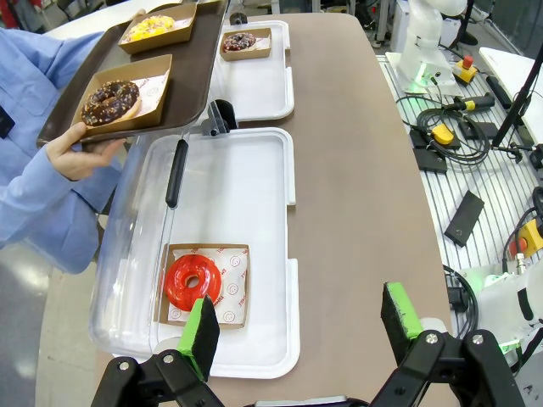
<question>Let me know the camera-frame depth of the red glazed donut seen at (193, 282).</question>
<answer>46.2 centimeters</answer>
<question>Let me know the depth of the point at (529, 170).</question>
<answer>70.3 centimeters</answer>
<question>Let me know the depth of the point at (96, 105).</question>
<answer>39.2 centimeters</answer>
